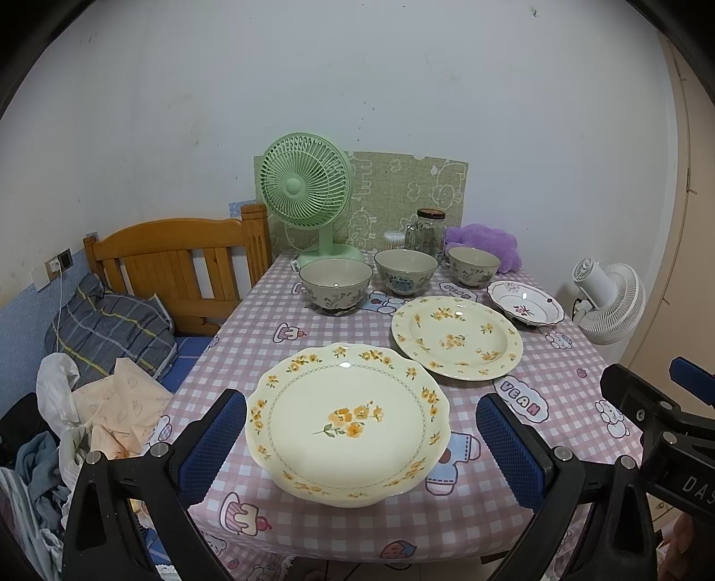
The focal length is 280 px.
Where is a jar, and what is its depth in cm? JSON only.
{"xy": [427, 233], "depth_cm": 63.9}
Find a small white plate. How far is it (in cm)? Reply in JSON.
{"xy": [525, 303], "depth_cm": 52.3}
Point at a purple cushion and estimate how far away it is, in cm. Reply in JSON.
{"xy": [485, 239], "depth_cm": 65.3}
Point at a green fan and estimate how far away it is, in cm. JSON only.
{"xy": [306, 188], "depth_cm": 49.1}
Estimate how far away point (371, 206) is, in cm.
71.4
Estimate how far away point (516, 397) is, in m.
0.32
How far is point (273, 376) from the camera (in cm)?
30.6
